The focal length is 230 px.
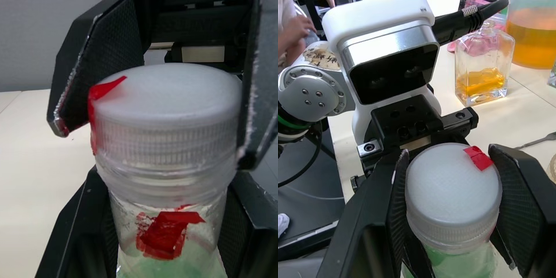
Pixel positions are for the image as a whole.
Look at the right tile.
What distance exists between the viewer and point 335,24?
0.292 ft

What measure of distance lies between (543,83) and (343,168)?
432mm

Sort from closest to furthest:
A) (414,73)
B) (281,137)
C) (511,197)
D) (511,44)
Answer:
(511,197) < (414,73) < (281,137) < (511,44)

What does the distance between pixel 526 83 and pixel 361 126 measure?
1.448 ft

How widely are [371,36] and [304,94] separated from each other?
0.145 metres

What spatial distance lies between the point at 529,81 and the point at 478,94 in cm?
14.3

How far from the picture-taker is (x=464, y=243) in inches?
3.25

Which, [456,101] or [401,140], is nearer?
[401,140]

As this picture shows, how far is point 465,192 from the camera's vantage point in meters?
0.079

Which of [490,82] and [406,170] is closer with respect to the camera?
[406,170]

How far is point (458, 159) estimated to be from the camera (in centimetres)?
9.0

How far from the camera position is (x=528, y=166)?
70mm

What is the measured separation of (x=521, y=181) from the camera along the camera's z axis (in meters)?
0.066

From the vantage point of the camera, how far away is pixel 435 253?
0.309 feet

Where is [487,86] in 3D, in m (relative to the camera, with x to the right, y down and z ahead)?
(0.132, -0.099, 0.421)

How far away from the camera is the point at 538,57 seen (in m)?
0.490

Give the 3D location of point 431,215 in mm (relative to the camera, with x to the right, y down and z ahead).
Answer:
(5, 26, 78)
